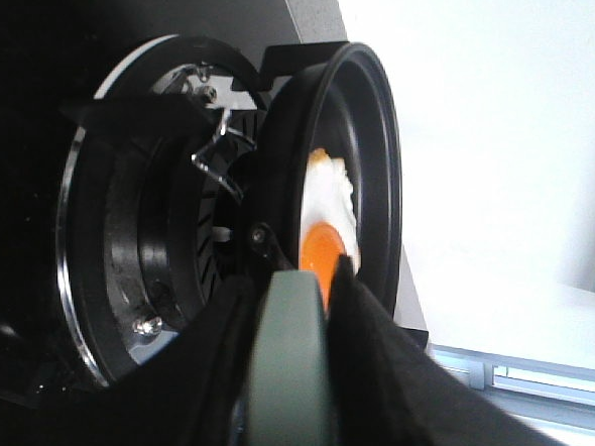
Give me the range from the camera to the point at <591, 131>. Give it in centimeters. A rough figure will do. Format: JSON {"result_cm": 46}
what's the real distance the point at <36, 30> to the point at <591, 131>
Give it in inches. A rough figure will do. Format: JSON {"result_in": 18}
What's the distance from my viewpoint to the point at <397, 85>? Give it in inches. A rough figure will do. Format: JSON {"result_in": 19}
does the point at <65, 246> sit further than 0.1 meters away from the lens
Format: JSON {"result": true}
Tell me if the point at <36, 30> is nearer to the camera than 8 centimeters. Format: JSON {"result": false}
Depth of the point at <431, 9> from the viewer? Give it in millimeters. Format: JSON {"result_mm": 396}
